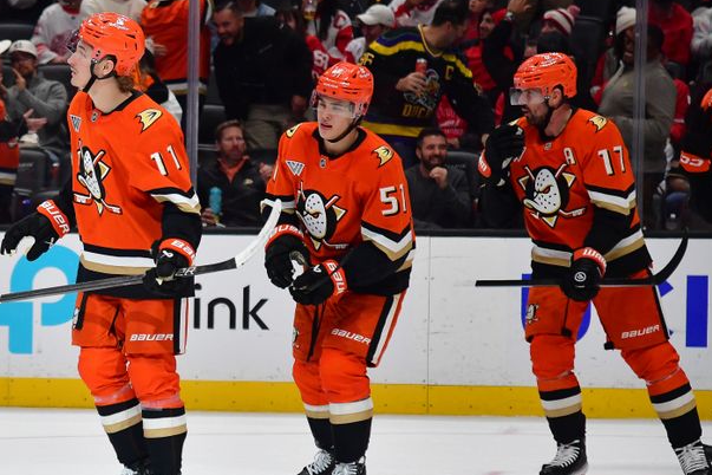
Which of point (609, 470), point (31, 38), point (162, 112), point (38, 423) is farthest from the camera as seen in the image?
point (31, 38)

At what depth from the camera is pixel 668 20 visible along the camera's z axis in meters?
14.4

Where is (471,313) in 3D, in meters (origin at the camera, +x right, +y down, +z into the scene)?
(0.55, 0.36, 13.75)

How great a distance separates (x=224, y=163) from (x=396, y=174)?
5.25 metres

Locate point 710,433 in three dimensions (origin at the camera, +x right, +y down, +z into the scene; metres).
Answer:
(1.56, 0.86, 12.89)

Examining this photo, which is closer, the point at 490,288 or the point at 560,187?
the point at 560,187

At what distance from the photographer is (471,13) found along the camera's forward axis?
15.1 metres

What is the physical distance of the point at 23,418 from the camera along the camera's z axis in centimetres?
1328

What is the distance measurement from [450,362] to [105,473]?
369cm

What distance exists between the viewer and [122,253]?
27.1 ft

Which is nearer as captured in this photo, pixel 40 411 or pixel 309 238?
pixel 309 238

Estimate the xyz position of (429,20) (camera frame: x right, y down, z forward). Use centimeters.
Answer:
(40, -119, 1599)

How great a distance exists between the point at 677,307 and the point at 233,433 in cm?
232

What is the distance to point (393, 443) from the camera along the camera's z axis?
12083 millimetres

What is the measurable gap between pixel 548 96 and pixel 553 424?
1162 millimetres

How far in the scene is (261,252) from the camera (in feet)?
45.9

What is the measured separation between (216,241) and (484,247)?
128cm

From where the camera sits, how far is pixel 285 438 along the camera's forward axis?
40.4 ft

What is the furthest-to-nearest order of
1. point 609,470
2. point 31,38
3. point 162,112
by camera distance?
1. point 31,38
2. point 609,470
3. point 162,112

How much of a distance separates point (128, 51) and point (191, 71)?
591 centimetres

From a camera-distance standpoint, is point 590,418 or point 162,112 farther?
point 590,418

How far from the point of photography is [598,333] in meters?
13.7

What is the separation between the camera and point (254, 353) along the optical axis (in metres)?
13.9
